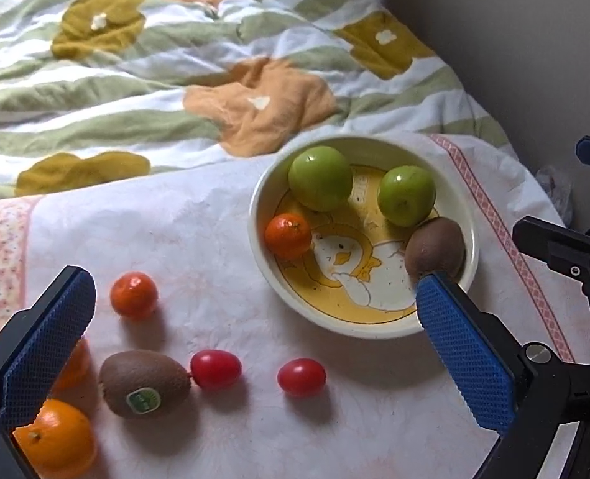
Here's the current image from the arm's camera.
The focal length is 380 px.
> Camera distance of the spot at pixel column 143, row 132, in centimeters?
59.9 cm
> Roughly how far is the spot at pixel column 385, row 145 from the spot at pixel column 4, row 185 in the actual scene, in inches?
24.5 in
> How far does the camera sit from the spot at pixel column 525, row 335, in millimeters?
302 mm
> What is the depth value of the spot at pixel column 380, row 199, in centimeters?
32.7 cm
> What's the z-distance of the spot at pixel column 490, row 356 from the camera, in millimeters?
79 mm
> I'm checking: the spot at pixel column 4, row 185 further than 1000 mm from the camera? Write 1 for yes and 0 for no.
0
